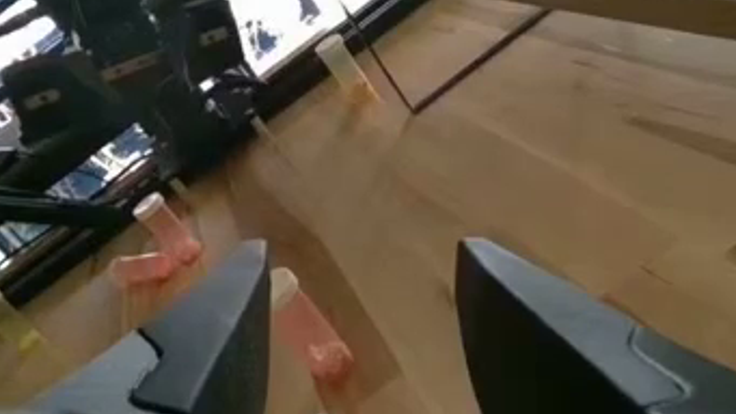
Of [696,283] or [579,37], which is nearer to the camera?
[696,283]

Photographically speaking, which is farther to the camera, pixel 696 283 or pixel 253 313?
pixel 696 283

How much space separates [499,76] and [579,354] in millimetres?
475

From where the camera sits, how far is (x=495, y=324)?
0.093 meters

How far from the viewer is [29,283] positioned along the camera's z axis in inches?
29.10

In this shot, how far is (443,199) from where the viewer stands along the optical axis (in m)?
0.445

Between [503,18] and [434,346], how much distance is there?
0.355 m

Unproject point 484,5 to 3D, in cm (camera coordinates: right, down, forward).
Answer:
(10.8, -18.8, 65.2)

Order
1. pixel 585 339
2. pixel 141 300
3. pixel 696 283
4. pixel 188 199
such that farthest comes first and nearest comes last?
1. pixel 188 199
2. pixel 141 300
3. pixel 696 283
4. pixel 585 339

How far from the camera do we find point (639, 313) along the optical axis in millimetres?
301

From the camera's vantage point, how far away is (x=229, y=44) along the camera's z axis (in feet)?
1.968

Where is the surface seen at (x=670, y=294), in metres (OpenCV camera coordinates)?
(0.122, 0.035, 0.300)

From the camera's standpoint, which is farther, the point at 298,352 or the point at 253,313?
the point at 298,352

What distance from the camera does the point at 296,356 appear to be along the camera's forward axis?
0.406 meters

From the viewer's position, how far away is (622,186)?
36.5 cm

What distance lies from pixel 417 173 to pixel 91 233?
1.410ft

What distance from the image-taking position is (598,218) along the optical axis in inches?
14.03

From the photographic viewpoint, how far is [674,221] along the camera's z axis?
32.9 cm

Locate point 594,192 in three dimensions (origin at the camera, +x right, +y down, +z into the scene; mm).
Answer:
(116, -8, 372)

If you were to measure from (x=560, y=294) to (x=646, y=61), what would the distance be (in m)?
0.391

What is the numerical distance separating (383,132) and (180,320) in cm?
49.4

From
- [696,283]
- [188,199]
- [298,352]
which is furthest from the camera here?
[188,199]

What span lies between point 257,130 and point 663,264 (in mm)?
496
